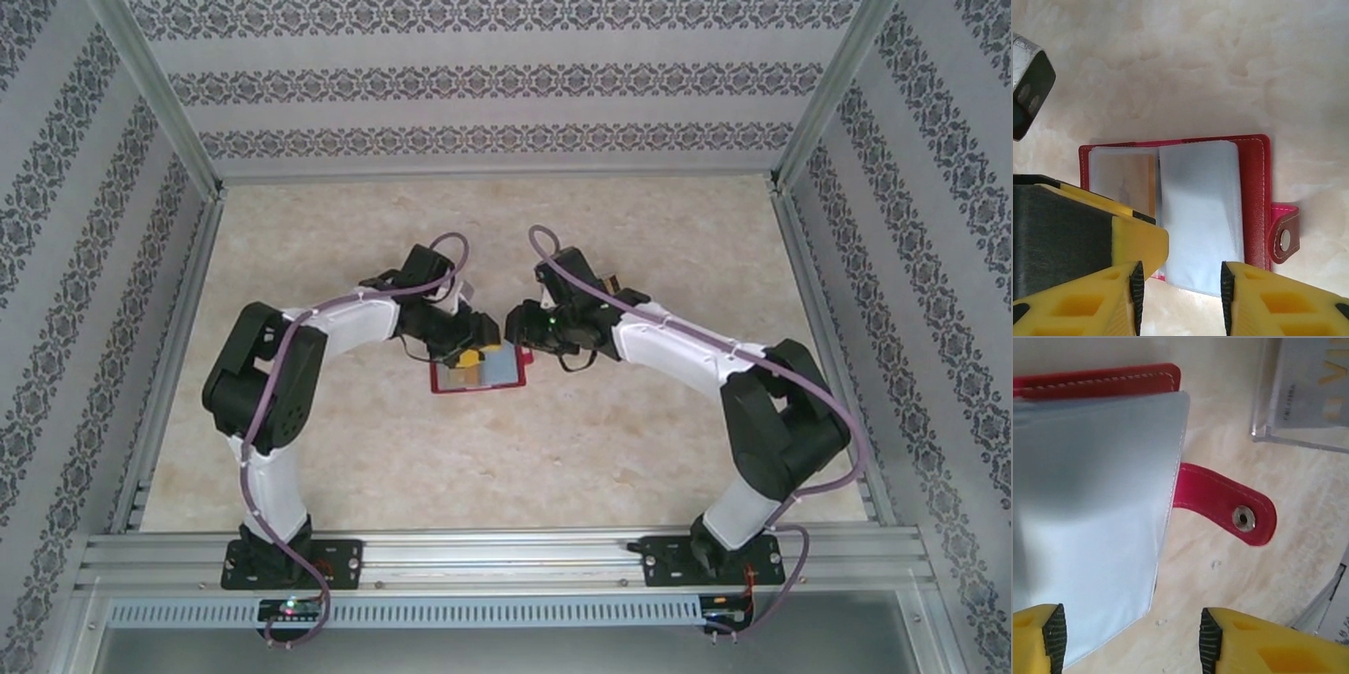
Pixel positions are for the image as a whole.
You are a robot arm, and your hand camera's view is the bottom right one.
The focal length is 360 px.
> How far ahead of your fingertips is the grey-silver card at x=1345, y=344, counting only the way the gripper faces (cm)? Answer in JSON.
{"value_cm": 10.6}
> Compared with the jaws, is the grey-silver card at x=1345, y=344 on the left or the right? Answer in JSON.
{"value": "right"}
